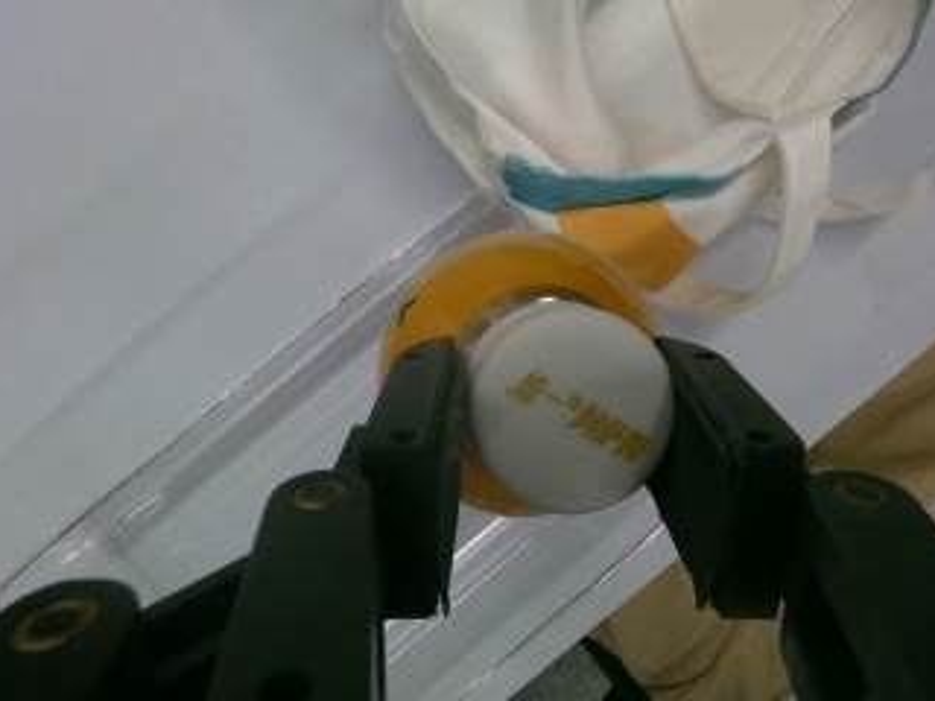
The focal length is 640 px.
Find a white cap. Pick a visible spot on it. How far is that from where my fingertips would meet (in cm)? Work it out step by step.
Where the fingertips would meet: at (551, 387), depth ≈ 11.2 cm
White cap: at (574, 401), depth ≈ 9.1 cm
Ahead = object depth - fingertip depth = 9.1 - 11.2 = -2.1 cm
Right of the fingertips ≈ 0.1 cm
Down from the fingertips ≈ 0.1 cm
Straight-line distance = √(ahead² + right² + down²) = √((-2.1)² + 0.1² + 0.1²) = 2.1 cm
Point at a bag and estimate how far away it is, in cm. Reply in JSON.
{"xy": [650, 118], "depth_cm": 32.4}
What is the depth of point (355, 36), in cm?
30.9
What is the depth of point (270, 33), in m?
0.31
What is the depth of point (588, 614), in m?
0.34
